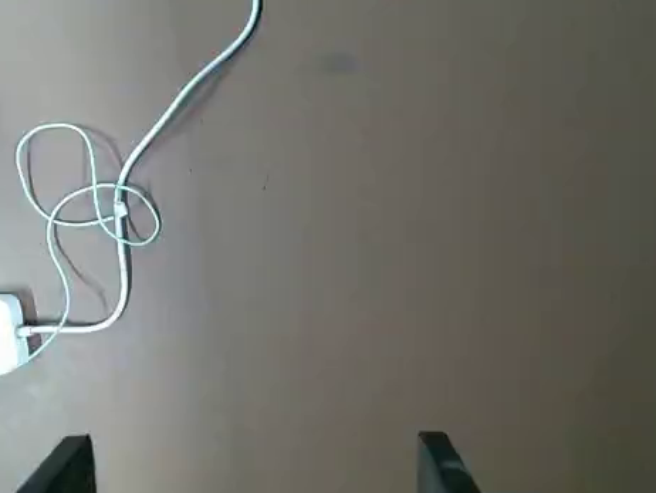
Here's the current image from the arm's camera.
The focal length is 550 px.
Distance of the surface at (x=362, y=407) from the lens? -> 66.3 cm
Taking 30 cm as the threshold, is the surface at (x=632, y=350) beyond it from the camera? Reply YES or NO. -> YES
Is the surface at (x=598, y=203) more than 100 cm from where the picture was taken? Reply YES or NO. -> NO
depth of the surface at (x=158, y=100) -> 59.9 cm
How far into the scene is the surface at (x=527, y=112), counting from the camera? -> 61.9 cm
